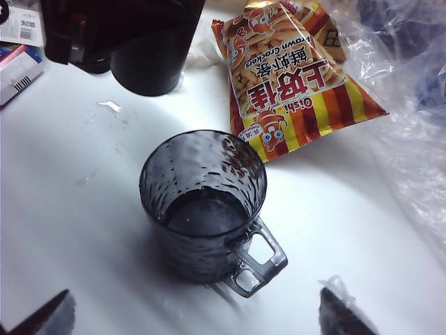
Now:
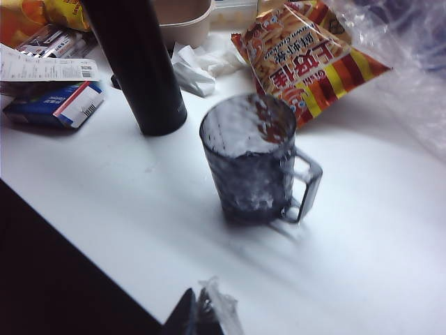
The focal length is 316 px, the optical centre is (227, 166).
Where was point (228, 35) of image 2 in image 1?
[210, 18]
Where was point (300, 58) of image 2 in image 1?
[286, 78]
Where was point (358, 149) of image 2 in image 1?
[331, 199]
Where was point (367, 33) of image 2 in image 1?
[370, 66]
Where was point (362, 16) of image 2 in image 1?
[368, 43]
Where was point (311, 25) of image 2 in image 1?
[307, 38]
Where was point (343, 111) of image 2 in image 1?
[323, 145]
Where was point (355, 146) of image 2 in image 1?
[329, 194]
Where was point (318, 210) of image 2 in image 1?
hidden
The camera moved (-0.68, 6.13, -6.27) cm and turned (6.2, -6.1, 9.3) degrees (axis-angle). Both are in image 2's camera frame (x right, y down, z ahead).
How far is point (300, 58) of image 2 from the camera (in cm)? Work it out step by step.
Match in image 1: (286, 78)
Lens distortion: small
Corrected for the turn = (286, 78) rotated by (-6.2, 6.1, -9.3) degrees = (307, 101)
Shift in y = 101 - 58 = 43 px
Pixels from centre = 101 - 166 = -65 px
Depth = (focal length · move down - pixels from centre · move ahead) / shift = (316 · 6.13 - (-65) · (-6.27)) / 43 = (1937.08 - 407.55) / 43 = 1529.53 / 43 = 35.6 cm
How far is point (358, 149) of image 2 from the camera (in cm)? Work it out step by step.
Match in image 1: (331, 199)
Lens distortion: small
Corrected for the turn = (331, 199) rotated by (-6.2, 6.1, -9.3) degrees = (379, 215)
Shift in y = 215 - 149 = 66 px
Pixels from centre = 215 - 166 = 49 px
Depth = (focal length · move down - pixels from centre · move ahead) / shift = (316 · 6.13 - 49 · (-6.27)) / 66 = (1937.08 - (-307.23)) / 66 = 2244.31 / 66 = 34.0 cm
